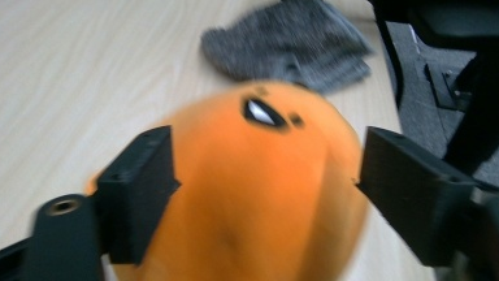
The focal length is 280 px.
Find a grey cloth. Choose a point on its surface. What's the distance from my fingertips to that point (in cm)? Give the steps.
Where the fingertips would meet: pixel (267, 143), depth ~ 11.4 cm
Grey cloth: pixel (294, 43), depth ~ 27.9 cm
Ahead = object depth - fingertip depth = 27.9 - 11.4 = 16.5 cm
Right of the fingertips ~ 4.1 cm
Down from the fingertips ~ -8.8 cm
Distance = sqrt(ahead**2 + right**2 + down**2) = sqrt(16.5**2 + 4.1**2 + (-8.8)**2) = 19.1 cm
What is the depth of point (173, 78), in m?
0.296
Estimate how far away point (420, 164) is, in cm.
7.4
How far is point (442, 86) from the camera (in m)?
1.299
